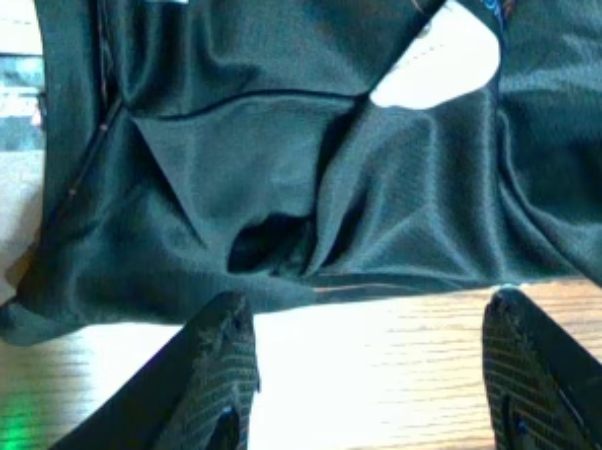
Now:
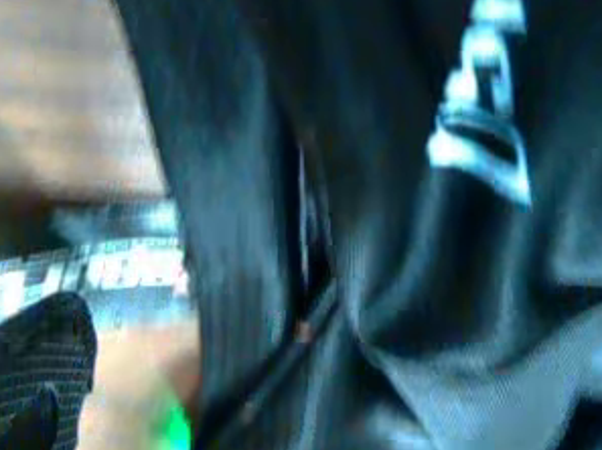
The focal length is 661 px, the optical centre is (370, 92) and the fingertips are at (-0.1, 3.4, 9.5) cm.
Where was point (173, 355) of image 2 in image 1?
[20, 194]
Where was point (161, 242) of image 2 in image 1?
[24, 90]
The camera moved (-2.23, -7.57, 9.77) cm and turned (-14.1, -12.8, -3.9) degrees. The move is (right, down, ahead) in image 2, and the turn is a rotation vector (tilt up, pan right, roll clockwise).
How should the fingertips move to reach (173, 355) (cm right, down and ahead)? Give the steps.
Same point in image 1: (20, 194)
Lens distortion: small
With the camera's turn undone = (20, 194) rotated by (14.1, 12.8, 3.9) degrees = (193, 11)
Disparity in y = 11 − 355 = -344 px
Pixels from centre = 11 − 92 = -81 px
Depth = (focal length × move down − pixels from centre × move ahead) / disparity = (661 × (-7.57) − (-81) × 9.77) / (-344) = (-5003.77 − (-791.37)) / (-344) = -4212.4 / (-344) = 12.2 cm
Right of the camera = (x − centre x) × depth / focal length = (173 − 370) × 12.2 / 661 = -3.6 cm
Down from the camera = (y − centre y) × depth / focal length = (355 − 92) × 12.2 / 661 = 4.9 cm
Offset = (right, down, depth) − fingertips = (-3.6, 4.9, 12.2) − (-0.1, 3.4, 9.5) = (-3.5, 1.5, 2.7) cm
Would the fingertips close on that exact spot? no
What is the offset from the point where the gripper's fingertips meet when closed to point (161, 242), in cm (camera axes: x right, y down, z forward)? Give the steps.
Same point in image 1: (24, 90)
Lens distortion: small
With the camera's turn undone = (24, 90) rotated by (14.1, 12.8, 3.9) degrees = (193, -87)
Disparity in y = -87 − 242 = -329 px
Pixels from centre = -87 − 92 = -179 px
Depth = (focal length × move down − pixels from centre × move ahead) / disparity = (661 × (-7.57) − (-179) × 9.77) / (-329) = (-5003.77 − (-1748.83)) / (-329) = -3254.94 / (-329) = 9.9 cm
Right of the camera = (x − centre x) × depth / focal length = (161 − 370) × 9.9 / 661 = -3.1 cm
Down from the camera = (y − centre y) × depth / focal length = (242 − 92) × 9.9 / 661 = 2.2 cm
Offset = (right, down, depth) − fingertips = (-3.1, 2.2, 9.9) − (-0.1, 3.4, 9.5) = (-3.0, -1.2, 0.4) cm
Would the fingertips close on that exact spot? maybe
